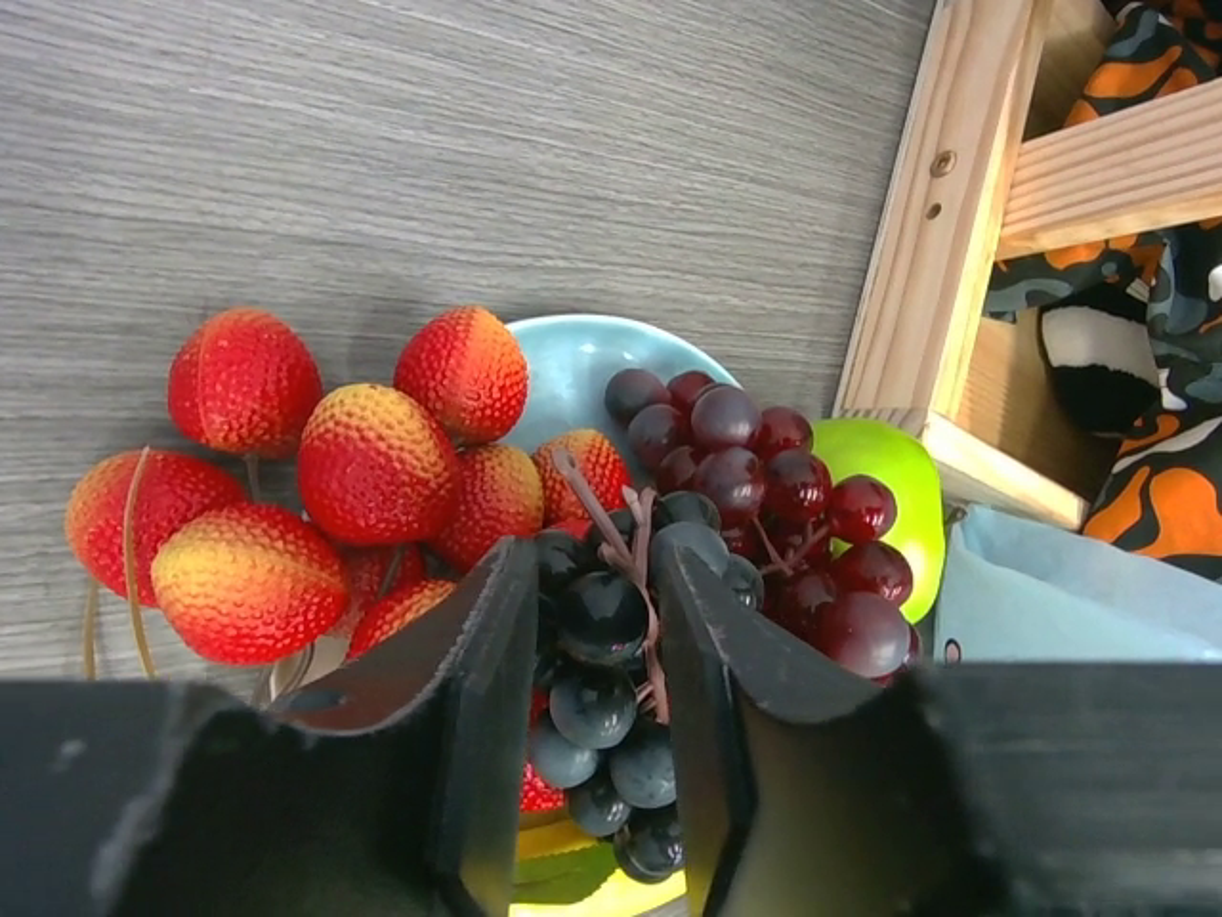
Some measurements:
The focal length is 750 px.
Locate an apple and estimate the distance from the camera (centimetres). (915, 512), 24 centimeters
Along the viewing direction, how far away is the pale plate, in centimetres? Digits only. 26
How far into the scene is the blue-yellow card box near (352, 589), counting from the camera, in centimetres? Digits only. not in view
